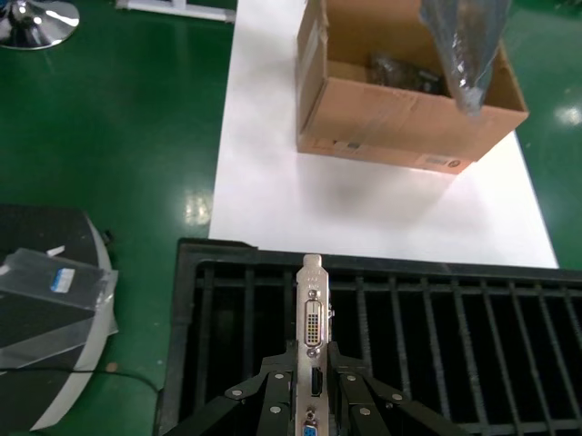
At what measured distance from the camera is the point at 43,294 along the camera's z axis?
0.80 metres

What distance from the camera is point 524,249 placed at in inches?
23.99

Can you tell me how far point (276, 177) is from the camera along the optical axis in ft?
1.85

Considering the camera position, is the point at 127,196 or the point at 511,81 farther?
the point at 127,196

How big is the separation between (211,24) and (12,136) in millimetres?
928

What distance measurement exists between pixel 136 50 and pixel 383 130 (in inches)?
51.00

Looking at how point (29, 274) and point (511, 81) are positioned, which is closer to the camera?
point (511, 81)

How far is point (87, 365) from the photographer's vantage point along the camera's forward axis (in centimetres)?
82.5

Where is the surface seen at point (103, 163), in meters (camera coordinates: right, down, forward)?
(-0.636, -0.190, 1.187)

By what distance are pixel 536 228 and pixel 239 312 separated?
568mm

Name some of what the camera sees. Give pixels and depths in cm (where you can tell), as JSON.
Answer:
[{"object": "black container", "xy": [427, 304], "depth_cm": 38.9}, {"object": "clear bag", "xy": [50, 304]}]

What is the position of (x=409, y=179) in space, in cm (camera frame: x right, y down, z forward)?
(20.3, -7.2, 62.0)

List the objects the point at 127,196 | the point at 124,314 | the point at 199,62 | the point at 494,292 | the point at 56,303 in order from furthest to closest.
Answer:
the point at 199,62, the point at 127,196, the point at 124,314, the point at 56,303, the point at 494,292

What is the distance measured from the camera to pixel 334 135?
0.55m

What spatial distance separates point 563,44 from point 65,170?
2925 mm

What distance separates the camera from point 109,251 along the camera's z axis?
107.1 centimetres

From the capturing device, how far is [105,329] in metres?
0.87

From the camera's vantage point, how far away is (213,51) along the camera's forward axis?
4.985ft
